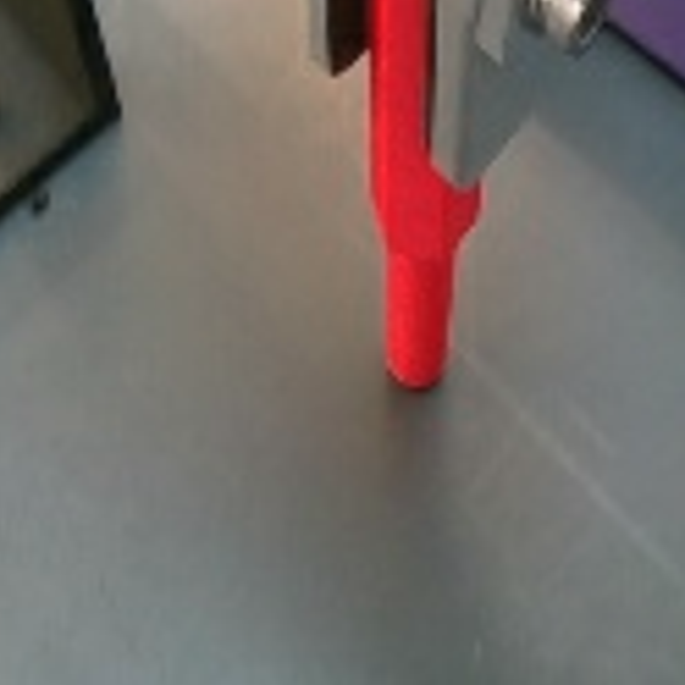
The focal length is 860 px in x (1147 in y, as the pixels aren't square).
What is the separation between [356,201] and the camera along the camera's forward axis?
9.24 inches

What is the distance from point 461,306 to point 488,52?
100 mm

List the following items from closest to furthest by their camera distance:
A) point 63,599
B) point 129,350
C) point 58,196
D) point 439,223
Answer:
point 439,223 → point 63,599 → point 129,350 → point 58,196

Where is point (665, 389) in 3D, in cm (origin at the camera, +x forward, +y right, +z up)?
(20.9, 7.9, -0.8)

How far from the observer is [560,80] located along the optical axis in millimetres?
249

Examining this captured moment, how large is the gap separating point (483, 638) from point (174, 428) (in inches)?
3.20

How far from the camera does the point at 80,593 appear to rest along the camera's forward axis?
7.75 inches

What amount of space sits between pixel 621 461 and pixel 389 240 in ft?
0.23

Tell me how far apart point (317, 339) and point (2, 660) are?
89mm

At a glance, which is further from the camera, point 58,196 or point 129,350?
point 58,196

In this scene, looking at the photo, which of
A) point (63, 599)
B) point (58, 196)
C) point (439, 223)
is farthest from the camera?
point (58, 196)

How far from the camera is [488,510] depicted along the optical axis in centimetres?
20.0

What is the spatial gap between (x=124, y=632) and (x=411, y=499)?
0.07 metres

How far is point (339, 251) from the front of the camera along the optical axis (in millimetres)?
229

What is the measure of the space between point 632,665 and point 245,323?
0.11 m

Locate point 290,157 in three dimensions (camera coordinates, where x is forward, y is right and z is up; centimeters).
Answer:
(24.2, -1.5, 3.9)

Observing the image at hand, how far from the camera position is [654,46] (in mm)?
245

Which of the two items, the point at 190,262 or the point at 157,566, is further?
the point at 190,262

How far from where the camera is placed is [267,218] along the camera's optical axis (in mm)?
234

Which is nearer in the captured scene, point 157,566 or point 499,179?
point 157,566

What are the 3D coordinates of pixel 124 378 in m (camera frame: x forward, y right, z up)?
(0.217, -0.054, -0.006)

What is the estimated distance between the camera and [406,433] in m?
0.21

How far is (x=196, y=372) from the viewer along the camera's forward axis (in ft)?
0.71
